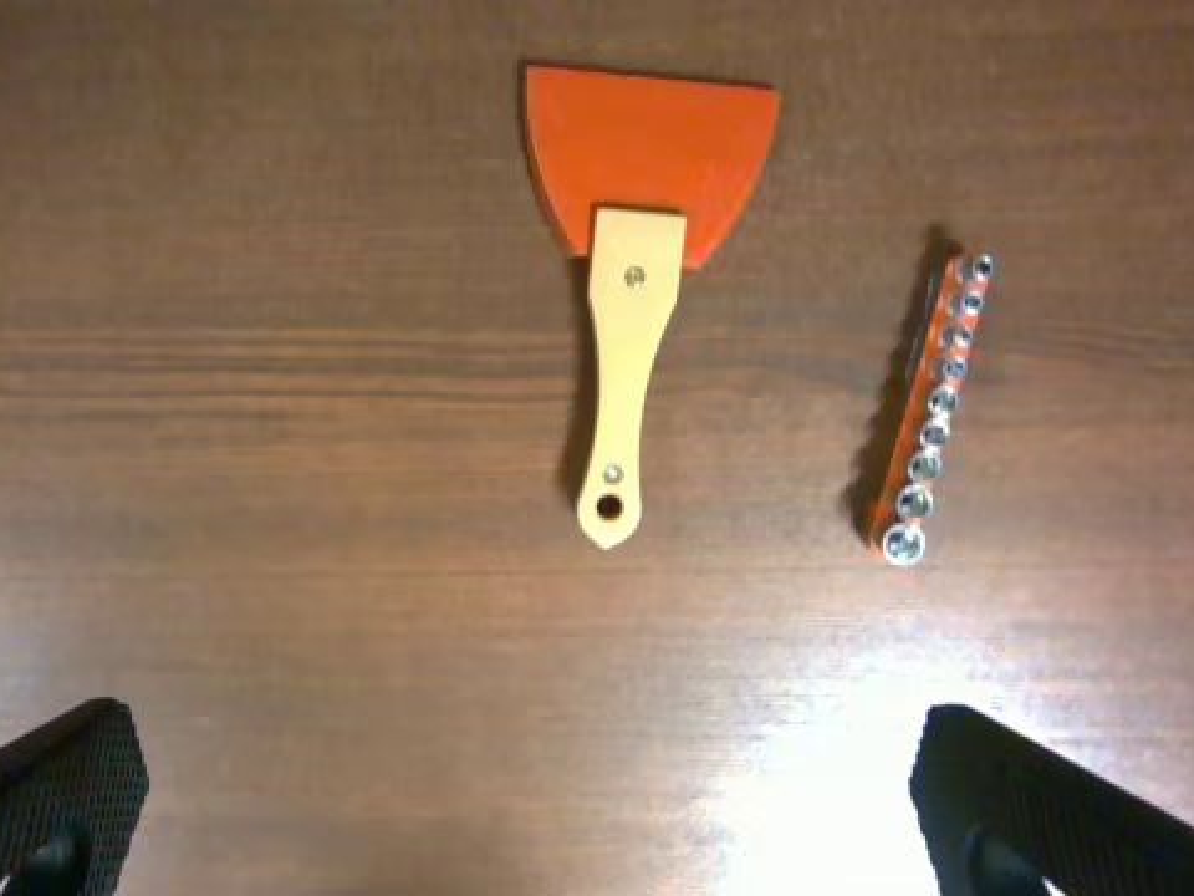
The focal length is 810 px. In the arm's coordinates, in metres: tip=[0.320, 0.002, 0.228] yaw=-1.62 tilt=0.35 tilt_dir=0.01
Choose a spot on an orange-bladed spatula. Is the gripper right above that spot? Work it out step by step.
Orange-bladed spatula: at (652, 145)
Going straight down, the gripper lands at: (536, 483)
Gap right in the picture: about 0.044 m
Gap up in the picture: about 0.132 m
Picture right, in the arm's axes = (cos(yaw), sin(yaw)) = (cos(-1.62), sin(-1.62)) = (-0.049, -0.999)
Picture up, in the arm's axes = (-sin(yaw), cos(yaw)) = (0.999, -0.049)
Move = gap right * picture right + gap up * picture up = 0.044 * (-0.049, -0.999) + 0.132 * (0.999, -0.049) = (0.130, -0.050) m
New position = tip + move = (0.320, 0.002) + (0.130, -0.050) = (0.450, -0.048) m
Length of the move = sqrt(0.130^2 + (-0.050)^2) = 0.139 m
Lined up (within 0.02 m)? 0.139 >= 0.02, so no
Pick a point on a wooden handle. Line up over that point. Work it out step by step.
Wooden handle: at (635, 272)
Going straight down, the gripper lands at: (536, 483)
Gap right in the picture: about 0.037 m
Gap up in the picture: about 0.084 m
Picture right, in the arm's axes = (cos(yaw), sin(yaw)) = (cos(-1.62), sin(-1.62)) = (-0.049, -0.999)
Picture up, in the arm's axes = (-sin(yaw), cos(yaw)) = (0.999, -0.049)
Move = gap right * picture right + gap up * picture up = 0.037 * (-0.049, -0.999) + 0.084 * (0.999, -0.049) = (0.082, -0.041) m
New position = tip + move = (0.320, 0.002) + (0.082, -0.041) = (0.402, -0.039) m
Length of the move = sqrt(0.082^2 + (-0.041)^2) = 0.092 m
Lined up before moving (within 0.02 m)? 0.092 >= 0.02, so no
